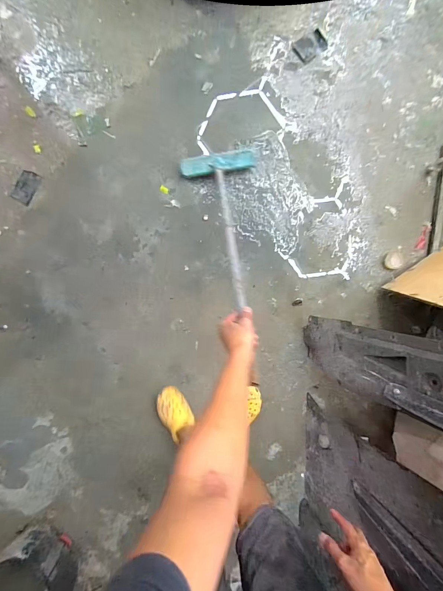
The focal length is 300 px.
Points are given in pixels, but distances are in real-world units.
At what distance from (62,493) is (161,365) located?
0.628 meters

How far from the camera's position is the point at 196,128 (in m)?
1.059

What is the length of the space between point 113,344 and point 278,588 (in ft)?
2.755

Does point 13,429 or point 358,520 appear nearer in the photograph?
point 358,520

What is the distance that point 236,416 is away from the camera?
420mm

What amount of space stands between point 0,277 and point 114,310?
1.417 ft

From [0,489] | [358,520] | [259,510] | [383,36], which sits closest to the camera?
[259,510]

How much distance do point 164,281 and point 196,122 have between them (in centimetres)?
56.6

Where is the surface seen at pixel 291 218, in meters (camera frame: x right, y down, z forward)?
(0.251, -0.274, 1.068)

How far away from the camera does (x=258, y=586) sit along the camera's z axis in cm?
51.3

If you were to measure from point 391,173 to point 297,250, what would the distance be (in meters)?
0.413

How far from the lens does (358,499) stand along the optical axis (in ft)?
2.751

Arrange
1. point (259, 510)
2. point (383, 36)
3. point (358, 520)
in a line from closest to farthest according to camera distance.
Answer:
point (259, 510) → point (358, 520) → point (383, 36)

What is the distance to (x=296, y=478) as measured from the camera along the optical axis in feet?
3.683

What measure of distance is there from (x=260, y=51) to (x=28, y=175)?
2.967 feet

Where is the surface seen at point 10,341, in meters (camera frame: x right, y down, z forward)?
(-0.767, 0.168, 1.093)

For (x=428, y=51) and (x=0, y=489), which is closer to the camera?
(x=428, y=51)

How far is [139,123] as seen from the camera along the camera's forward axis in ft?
3.443

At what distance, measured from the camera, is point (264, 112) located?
1.046 m

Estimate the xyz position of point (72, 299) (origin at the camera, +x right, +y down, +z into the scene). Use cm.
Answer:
(-54.4, 1.3, 109.5)

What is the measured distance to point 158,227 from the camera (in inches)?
42.38

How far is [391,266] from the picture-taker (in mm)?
1056

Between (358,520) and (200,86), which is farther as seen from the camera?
(200,86)
